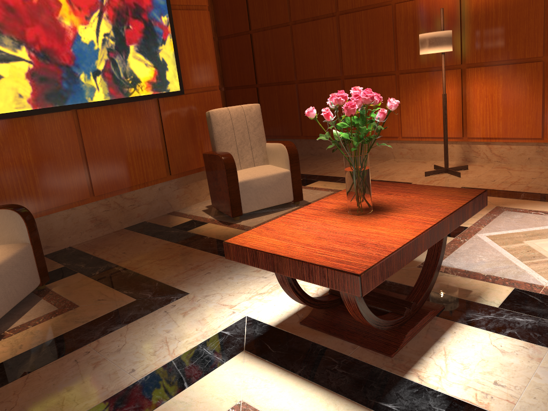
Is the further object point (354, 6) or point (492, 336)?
point (354, 6)

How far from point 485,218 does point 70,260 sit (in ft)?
10.4

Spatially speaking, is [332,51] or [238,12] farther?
[238,12]

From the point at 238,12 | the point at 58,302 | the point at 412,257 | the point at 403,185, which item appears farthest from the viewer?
the point at 238,12

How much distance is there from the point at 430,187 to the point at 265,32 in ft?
16.5

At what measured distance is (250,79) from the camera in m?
7.40

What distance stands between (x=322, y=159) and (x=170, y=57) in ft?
9.09

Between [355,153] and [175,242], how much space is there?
83.3 inches

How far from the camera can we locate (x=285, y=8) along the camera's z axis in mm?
6595

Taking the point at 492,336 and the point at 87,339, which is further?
the point at 87,339

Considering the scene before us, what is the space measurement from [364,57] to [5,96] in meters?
4.07

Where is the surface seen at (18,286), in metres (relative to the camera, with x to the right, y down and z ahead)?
(-1.54, 0.60, 2.87)

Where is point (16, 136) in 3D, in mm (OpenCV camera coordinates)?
(-1969, -381, 3631)

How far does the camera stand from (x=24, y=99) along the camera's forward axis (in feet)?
11.8

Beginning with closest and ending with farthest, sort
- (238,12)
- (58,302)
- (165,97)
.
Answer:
(58,302)
(165,97)
(238,12)

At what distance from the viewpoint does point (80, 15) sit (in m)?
3.84

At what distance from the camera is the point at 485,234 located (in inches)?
128

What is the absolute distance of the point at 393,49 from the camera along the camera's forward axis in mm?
5647

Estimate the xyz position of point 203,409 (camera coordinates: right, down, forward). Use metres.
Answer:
(-0.28, 0.87, 1.84)

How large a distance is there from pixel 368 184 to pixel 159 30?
299 cm

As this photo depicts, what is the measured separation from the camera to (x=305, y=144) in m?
7.03

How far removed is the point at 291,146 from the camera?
14.4ft

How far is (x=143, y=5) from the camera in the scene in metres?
4.23
